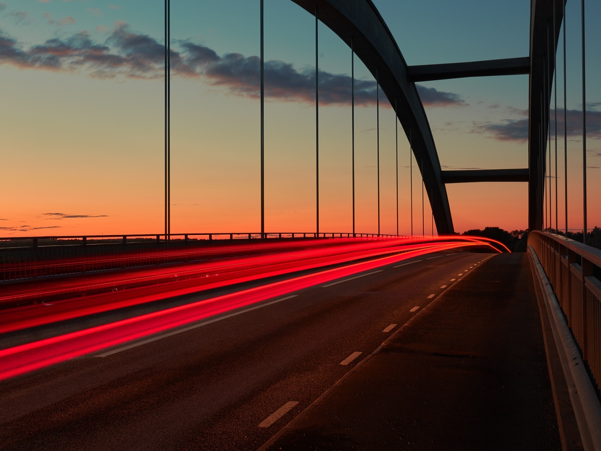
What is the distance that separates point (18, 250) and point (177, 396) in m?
11.8

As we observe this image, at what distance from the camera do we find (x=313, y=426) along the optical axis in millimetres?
5893

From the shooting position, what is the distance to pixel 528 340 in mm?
10818

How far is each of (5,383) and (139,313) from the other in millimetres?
6221

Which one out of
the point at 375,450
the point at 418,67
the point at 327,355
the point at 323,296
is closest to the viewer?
the point at 375,450

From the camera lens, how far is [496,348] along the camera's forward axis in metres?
10.1

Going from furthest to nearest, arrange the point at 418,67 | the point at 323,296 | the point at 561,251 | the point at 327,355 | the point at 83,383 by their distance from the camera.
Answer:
the point at 418,67, the point at 323,296, the point at 561,251, the point at 327,355, the point at 83,383

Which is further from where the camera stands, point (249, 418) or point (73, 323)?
point (73, 323)

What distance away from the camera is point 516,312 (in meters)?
14.5

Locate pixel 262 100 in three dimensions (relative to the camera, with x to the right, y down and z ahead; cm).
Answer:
(-182, -597, 3015)

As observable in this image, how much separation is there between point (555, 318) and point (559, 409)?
375cm

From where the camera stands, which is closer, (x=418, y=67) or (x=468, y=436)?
(x=468, y=436)

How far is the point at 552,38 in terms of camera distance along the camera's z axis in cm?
3044

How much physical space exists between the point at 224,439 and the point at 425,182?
69.0 meters

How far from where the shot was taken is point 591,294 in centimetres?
626

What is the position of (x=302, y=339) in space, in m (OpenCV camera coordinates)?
(0.03, 1.93, 10.66)

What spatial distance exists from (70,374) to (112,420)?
2.24 metres

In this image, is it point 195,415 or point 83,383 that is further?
point 83,383

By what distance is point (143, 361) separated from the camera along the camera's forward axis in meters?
8.84

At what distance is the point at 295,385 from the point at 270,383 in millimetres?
310

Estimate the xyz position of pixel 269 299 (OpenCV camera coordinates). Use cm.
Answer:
(-82, 194, 1645)

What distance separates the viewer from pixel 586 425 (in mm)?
5080

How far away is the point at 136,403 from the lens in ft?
22.1
